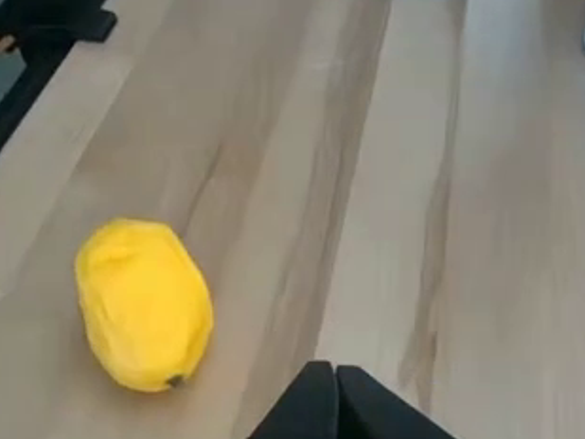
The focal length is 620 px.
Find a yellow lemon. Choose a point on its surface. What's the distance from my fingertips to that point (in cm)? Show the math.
Where the fingertips would meet: pixel (342, 386), depth ≈ 10.9 cm
Yellow lemon: pixel (146, 303), depth ≈ 21.4 cm
Forward = object depth - fingertip depth = 21.4 - 10.9 = 10.5 cm
Right of the fingertips ≈ -5.8 cm
Down from the fingertips ≈ -1.1 cm
Distance = √(forward² + right² + down²) = √(10.5² + (-5.8)² + (-1.1)²) = 12.0 cm
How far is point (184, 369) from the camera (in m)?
0.225
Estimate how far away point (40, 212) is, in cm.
29.7
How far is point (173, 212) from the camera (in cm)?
29.5
